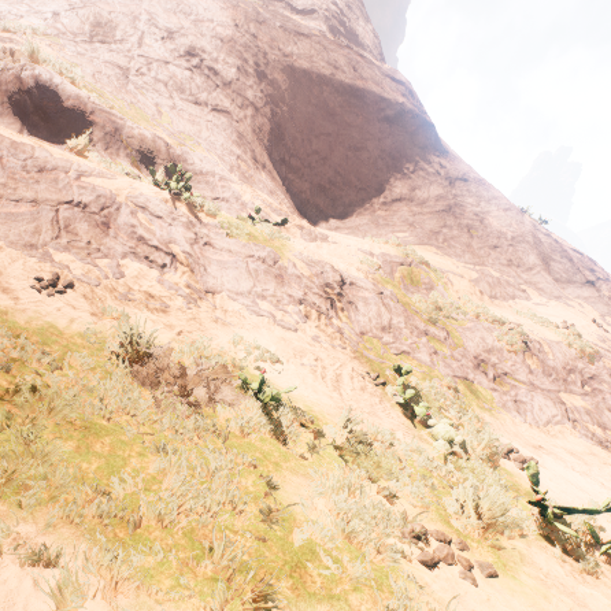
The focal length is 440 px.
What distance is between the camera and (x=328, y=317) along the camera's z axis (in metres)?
7.77

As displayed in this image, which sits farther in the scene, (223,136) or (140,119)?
(223,136)

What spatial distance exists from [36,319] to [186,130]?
338 inches

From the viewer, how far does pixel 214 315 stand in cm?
608

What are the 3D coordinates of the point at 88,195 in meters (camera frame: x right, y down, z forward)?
(-3.27, -1.65, 6.35)

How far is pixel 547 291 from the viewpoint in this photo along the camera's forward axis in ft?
51.7

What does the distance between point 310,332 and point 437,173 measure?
13.8 meters

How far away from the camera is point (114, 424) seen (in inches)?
125

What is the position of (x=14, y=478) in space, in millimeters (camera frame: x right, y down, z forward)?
(-1616, 961, 2194)

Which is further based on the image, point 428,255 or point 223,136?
point 428,255

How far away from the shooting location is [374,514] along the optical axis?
329 cm

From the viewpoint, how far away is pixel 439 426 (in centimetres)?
612

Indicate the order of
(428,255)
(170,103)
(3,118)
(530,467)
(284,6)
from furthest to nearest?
(284,6) → (428,255) → (170,103) → (3,118) → (530,467)

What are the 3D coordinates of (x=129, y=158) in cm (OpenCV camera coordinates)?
(-372, -307, 903)

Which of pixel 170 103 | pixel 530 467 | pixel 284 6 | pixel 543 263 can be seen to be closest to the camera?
pixel 530 467

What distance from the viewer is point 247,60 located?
1499 centimetres

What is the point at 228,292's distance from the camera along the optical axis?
22.1 feet

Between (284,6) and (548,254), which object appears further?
(284,6)

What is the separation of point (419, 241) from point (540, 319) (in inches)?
172

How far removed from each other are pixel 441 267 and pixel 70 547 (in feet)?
41.1

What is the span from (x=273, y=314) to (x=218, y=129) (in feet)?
25.4

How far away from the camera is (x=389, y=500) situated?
12.8ft

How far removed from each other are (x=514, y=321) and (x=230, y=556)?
11221 millimetres
